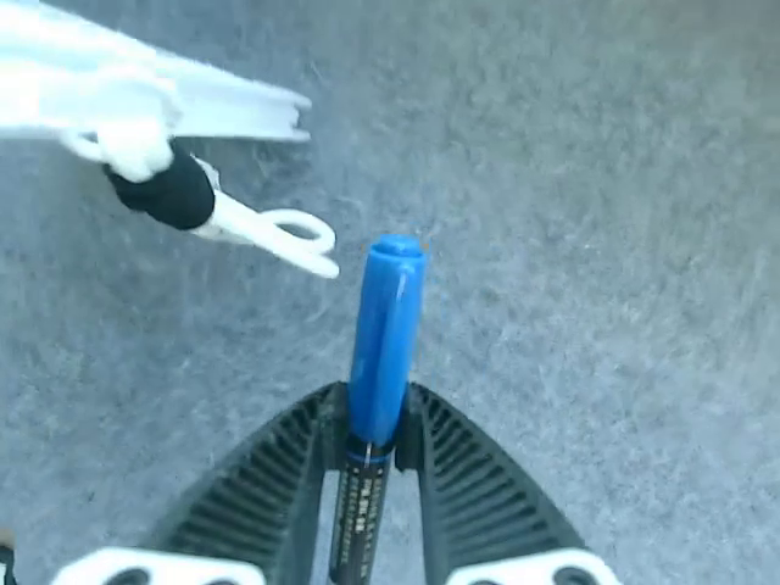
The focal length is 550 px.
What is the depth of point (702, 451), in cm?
29.2
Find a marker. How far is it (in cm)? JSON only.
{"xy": [391, 297], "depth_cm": 11.3}
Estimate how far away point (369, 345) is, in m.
0.118
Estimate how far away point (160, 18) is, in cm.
29.0
